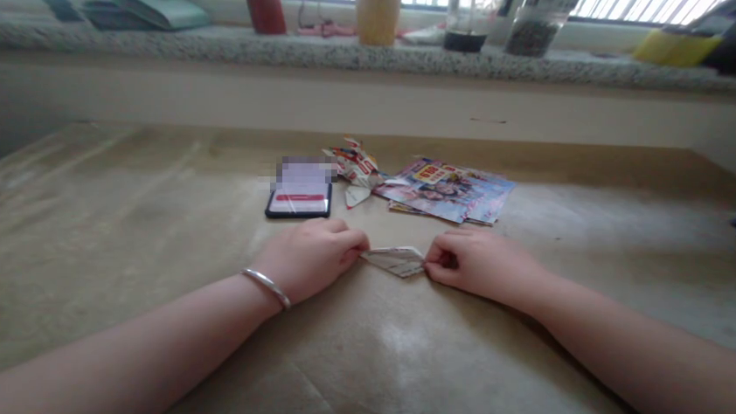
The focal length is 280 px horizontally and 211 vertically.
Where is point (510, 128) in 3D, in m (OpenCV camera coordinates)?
(0.268, -0.188, 0.552)

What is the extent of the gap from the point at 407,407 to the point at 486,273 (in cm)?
14.9

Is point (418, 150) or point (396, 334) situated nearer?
point (396, 334)

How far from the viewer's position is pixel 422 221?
1.164 ft

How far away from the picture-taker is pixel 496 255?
8.89 inches

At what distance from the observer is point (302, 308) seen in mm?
250

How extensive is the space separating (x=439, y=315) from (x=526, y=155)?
0.441 meters

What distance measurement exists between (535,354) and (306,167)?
1.338 feet

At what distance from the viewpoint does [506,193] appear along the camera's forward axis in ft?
1.360

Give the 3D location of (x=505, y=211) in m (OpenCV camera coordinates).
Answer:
(0.189, 0.010, 0.376)

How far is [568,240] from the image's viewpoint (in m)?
0.331

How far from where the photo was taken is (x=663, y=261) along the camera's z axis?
0.299 metres

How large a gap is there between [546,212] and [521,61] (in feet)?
0.974

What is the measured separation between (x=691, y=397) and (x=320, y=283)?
0.933ft

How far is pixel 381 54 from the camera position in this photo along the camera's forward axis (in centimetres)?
45.5

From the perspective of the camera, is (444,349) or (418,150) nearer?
(444,349)

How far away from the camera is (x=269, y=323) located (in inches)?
9.20

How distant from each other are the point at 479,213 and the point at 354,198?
0.555 ft

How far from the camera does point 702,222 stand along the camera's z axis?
372 millimetres

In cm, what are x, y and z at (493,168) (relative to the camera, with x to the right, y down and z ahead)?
(21.1, -8.2, 48.0)
